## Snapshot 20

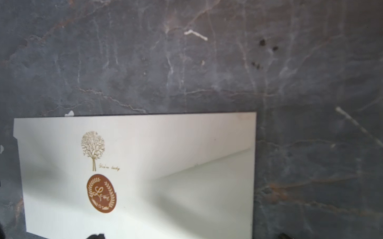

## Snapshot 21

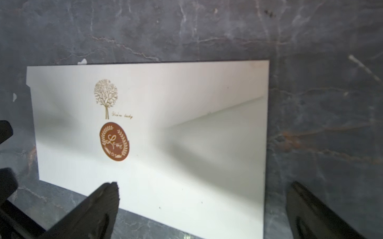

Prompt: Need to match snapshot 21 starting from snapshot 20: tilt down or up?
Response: Down

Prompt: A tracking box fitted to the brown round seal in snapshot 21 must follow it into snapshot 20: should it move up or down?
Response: Down

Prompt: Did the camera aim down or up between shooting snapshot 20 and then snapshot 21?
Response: Down

